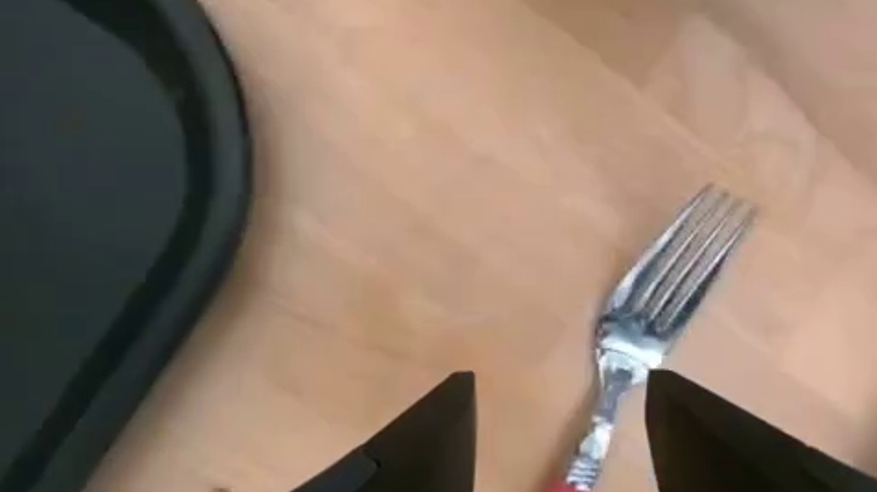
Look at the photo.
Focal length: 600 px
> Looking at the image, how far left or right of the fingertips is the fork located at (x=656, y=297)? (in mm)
right by 37 millimeters
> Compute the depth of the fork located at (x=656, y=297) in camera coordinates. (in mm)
185 millimeters
